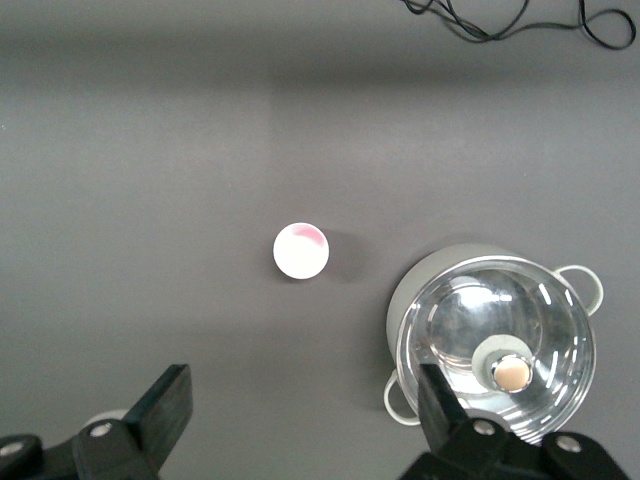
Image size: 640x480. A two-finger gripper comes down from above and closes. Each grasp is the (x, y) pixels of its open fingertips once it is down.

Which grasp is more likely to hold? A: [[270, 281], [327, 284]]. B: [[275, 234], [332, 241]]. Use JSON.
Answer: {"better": "B", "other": "slips"}

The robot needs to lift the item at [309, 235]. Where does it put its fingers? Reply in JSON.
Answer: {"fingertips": [[289, 222], [325, 268]]}

